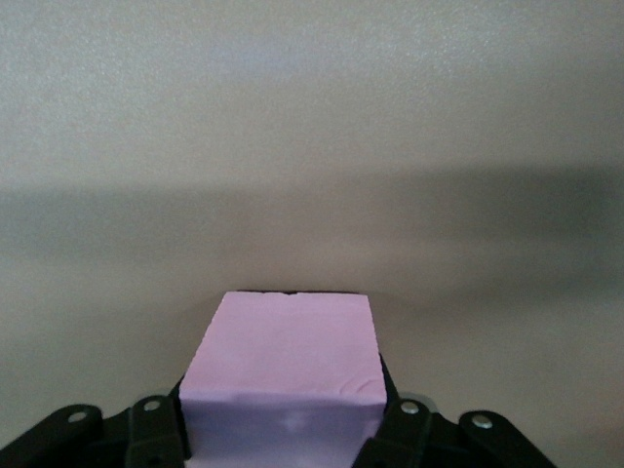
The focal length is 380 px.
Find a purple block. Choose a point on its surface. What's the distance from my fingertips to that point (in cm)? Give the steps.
Where the fingertips would meet: pixel (291, 381), depth ≈ 16.4 cm
Purple block: pixel (283, 389), depth ≈ 11.7 cm
Ahead = object depth − fingertip depth = 11.7 − 16.4 = -4.7 cm
Right of the fingertips ≈ 0.0 cm
Down from the fingertips ≈ -1.5 cm
Straight-line distance = √(ahead² + right² + down²) = √((-4.7)² + 0.0² + (-1.5)²) = 4.9 cm
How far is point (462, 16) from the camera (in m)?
0.142
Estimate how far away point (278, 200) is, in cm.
15.8
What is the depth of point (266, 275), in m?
0.166
